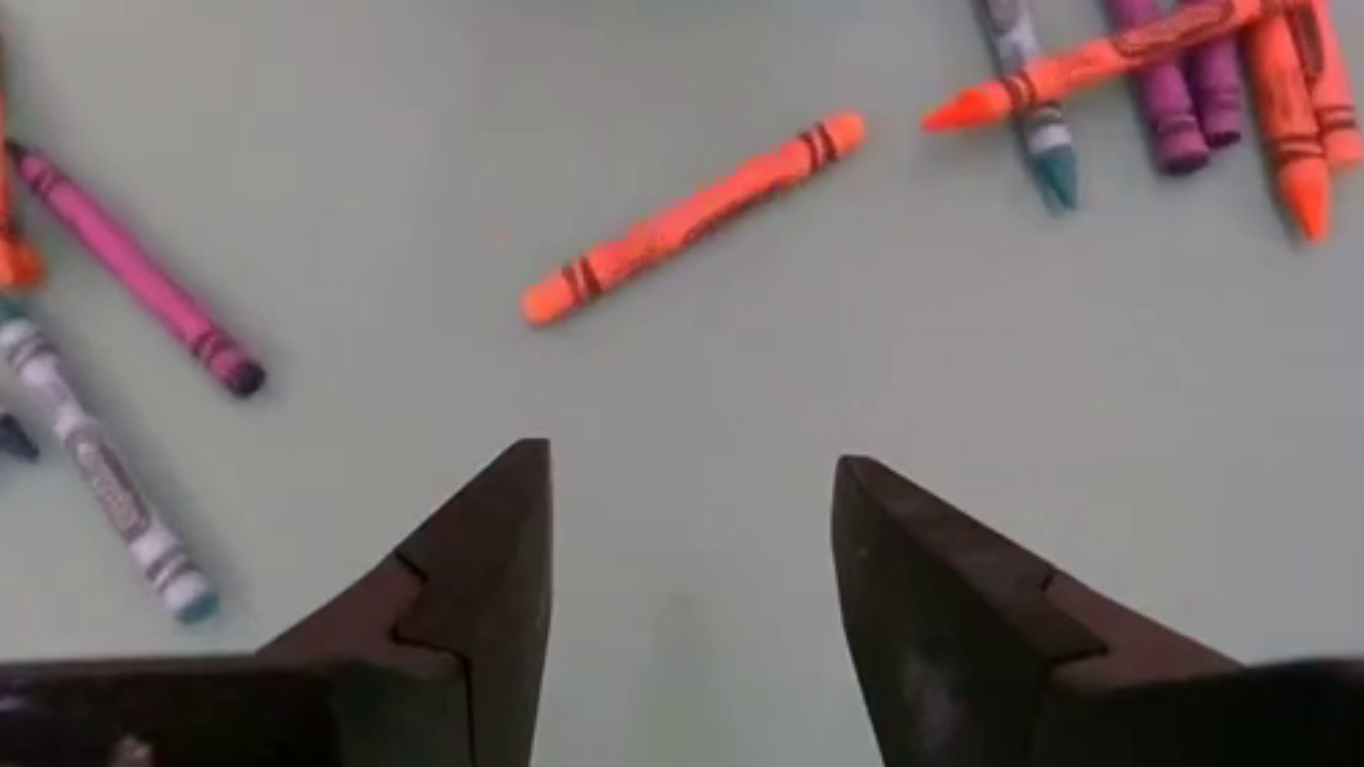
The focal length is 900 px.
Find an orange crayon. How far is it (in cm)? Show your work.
Position in the image: (694, 215)
Opposite edges: (524, 313), (864, 119)
Size in pixels = sqrt((864 - 524)^2 + (313 - 119)^2) = 391 px
Real size: about 8.8 cm
Distance = focal length * real size / size in pixels = 900 * 8.8 / 391 = 20.3 cm
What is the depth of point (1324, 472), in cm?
17.6
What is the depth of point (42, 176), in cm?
20.9
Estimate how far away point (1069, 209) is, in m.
0.196
